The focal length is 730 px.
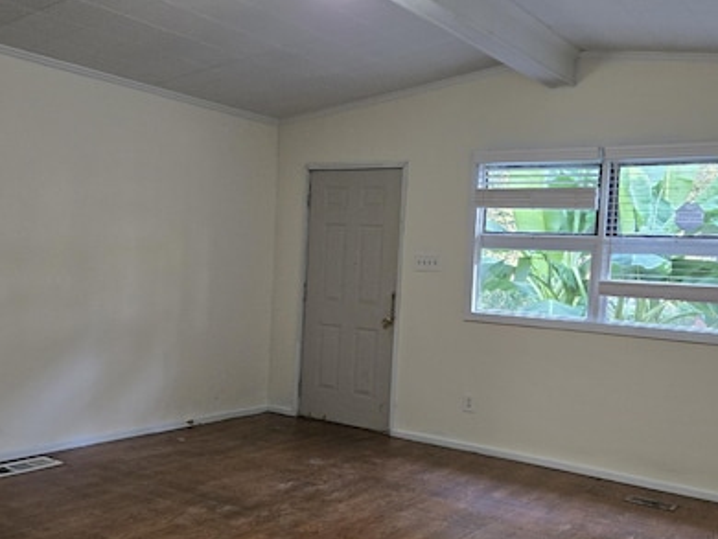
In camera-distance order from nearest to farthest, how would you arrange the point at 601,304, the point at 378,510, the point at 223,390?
the point at 378,510 < the point at 601,304 < the point at 223,390

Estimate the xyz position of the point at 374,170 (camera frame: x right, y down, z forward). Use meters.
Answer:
(0.13, -0.76, 5.68)

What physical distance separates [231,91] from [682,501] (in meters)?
4.01

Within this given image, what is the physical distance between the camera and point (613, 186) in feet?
15.1

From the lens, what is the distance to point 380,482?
14.2 ft

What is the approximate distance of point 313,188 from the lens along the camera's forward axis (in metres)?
6.07

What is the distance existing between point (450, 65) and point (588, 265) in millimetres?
1632

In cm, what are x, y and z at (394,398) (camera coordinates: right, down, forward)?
(28, 97, 549)

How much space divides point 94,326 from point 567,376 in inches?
123

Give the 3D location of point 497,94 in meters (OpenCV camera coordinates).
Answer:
(0.96, -1.20, 5.05)

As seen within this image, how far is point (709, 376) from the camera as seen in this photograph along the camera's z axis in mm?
4185

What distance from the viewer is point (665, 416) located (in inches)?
170

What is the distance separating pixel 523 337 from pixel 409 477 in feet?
4.04

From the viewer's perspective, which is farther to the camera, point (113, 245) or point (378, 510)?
point (113, 245)

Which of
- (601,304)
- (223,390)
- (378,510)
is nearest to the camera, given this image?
(378,510)

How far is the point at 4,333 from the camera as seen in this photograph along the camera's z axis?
4.44 meters

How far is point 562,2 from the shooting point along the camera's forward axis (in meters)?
3.71

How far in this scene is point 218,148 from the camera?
18.8 feet

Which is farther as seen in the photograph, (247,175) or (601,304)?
(247,175)

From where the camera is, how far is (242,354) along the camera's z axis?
19.8 feet

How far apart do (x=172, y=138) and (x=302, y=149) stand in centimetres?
113

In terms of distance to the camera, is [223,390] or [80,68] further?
[223,390]

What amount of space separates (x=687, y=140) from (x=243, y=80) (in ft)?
9.49
